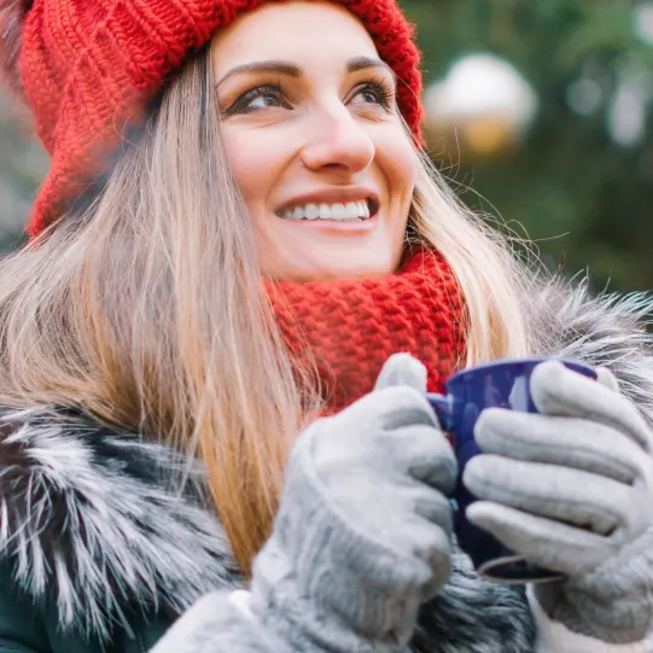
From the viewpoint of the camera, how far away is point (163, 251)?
1.33 meters

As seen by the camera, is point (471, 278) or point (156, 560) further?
point (471, 278)

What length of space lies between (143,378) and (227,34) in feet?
1.49

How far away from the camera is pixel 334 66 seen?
1409mm

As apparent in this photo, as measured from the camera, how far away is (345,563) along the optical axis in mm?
959

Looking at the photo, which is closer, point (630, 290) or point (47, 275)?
point (47, 275)

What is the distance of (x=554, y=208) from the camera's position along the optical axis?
3258 millimetres

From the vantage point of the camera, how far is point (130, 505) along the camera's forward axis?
120 centimetres

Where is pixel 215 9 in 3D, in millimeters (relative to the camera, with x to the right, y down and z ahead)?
(-138, -394, 1385)

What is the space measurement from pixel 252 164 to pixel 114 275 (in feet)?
0.70

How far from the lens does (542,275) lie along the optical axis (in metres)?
2.04

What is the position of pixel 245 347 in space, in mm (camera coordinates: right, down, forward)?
(-91, 23, 1274)

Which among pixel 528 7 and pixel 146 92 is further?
pixel 528 7

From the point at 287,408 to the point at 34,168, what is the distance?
1.68 meters

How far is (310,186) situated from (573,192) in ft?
7.19

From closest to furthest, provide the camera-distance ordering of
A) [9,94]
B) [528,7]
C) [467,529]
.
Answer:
[467,529], [9,94], [528,7]

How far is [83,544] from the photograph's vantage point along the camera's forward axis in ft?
3.82

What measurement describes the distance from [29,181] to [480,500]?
196 cm

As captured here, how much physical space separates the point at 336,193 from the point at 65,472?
459 millimetres

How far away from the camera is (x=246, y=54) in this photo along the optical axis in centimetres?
140

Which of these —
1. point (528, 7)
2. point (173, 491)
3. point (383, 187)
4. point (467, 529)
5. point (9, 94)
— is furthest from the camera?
point (528, 7)

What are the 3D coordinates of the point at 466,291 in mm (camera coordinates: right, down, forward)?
(182, -45, 1456)

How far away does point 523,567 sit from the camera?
1.02 meters
